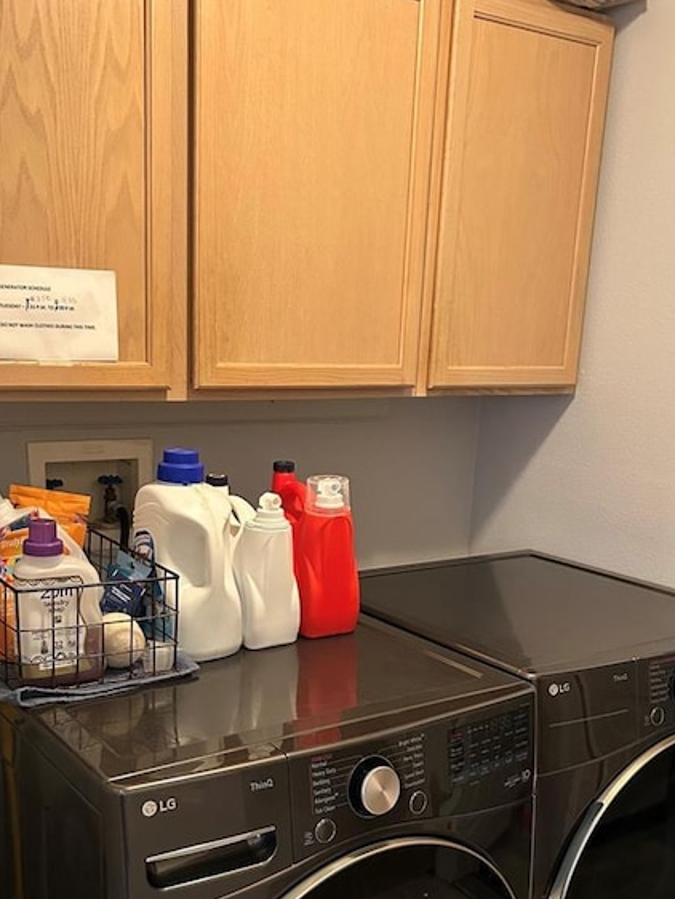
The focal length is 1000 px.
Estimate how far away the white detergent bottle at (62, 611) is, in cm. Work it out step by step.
Edge pixels: (49, 518), (54, 685)
Actual size ≈ 21.6 cm
Size in pixels = √((54 − 49)² + (685 − 518)²) = 167 px
Distance = focal length × actual size ÷ size in pixels = 1000 × 21.6 ÷ 167 = 129.3 cm
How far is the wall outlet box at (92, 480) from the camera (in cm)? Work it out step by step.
Edge pixels: (27, 473), (154, 473)
Actual size ≈ 22.4 cm
Size in pixels = 154 − 27 = 127 px
Distance = focal length × actual size ÷ size in pixels = 1000 × 22.4 ÷ 127 = 176.4 cm
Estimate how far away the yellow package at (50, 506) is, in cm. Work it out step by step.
Edge pixels: (8, 497), (90, 513)
Actual size ≈ 12.4 cm
Size in pixels = √((90 − 8)² + (513 − 497)²) = 84 px
Distance = focal length × actual size ÷ size in pixels = 1000 × 12.4 ÷ 84 = 147.6 cm
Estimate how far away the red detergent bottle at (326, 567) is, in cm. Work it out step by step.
Edge pixels: (317, 475), (333, 637)
Actual size ≈ 26.0 cm
Size in pixels = √((333 − 317)² + (637 − 475)²) = 163 px
Distance = focal length × actual size ÷ size in pixels = 1000 × 26.0 ÷ 163 = 159.5 cm
